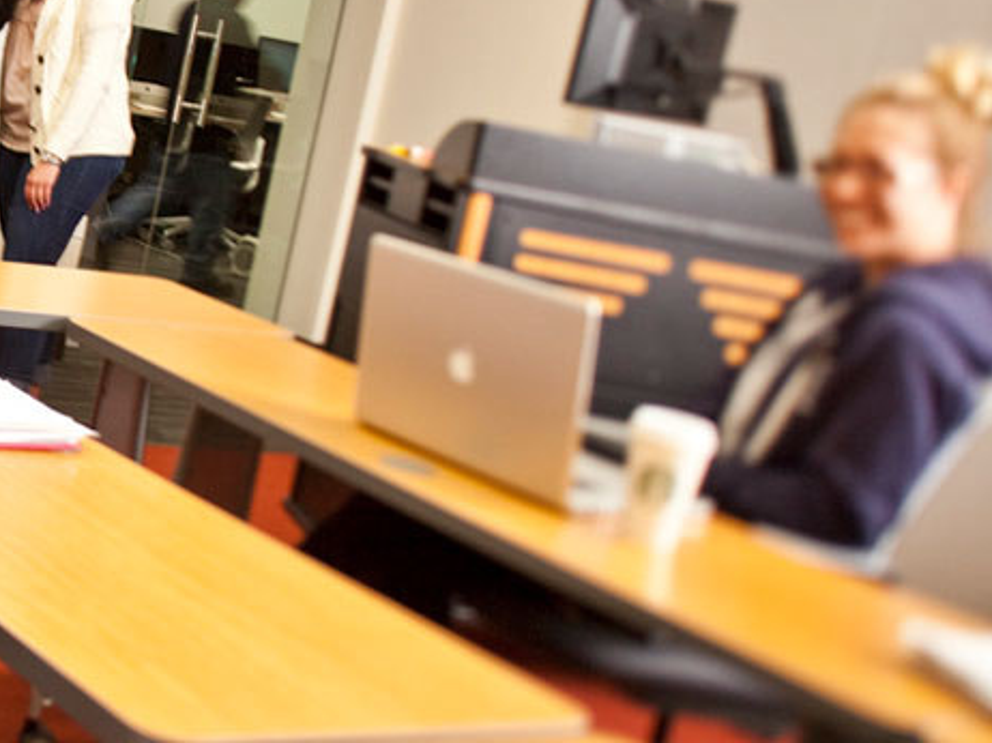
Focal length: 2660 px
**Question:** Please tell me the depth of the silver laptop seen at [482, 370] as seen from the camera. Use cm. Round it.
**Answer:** The depth is 298 cm.

